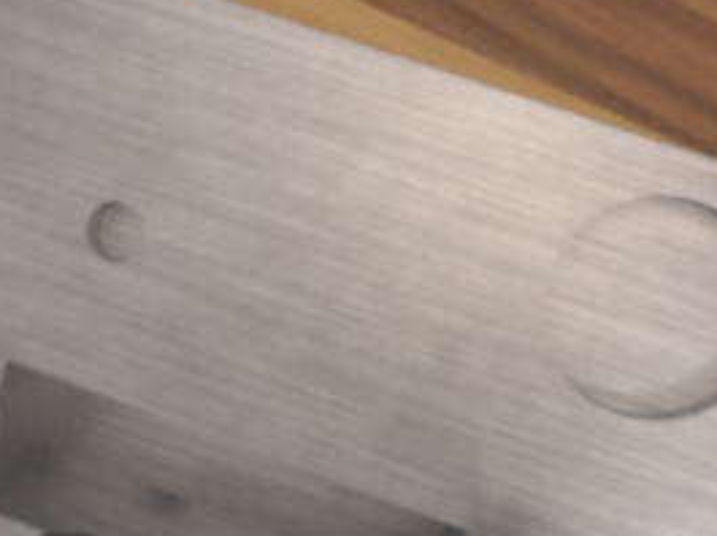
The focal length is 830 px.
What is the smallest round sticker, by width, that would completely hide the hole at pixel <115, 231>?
0.012 meters.
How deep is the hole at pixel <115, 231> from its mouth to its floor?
0.006 meters.
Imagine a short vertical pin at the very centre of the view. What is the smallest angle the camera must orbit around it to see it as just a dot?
7 degrees.
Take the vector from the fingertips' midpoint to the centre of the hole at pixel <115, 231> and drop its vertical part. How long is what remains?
0.072 meters.
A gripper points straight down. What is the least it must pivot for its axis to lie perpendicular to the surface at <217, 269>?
0 degrees.
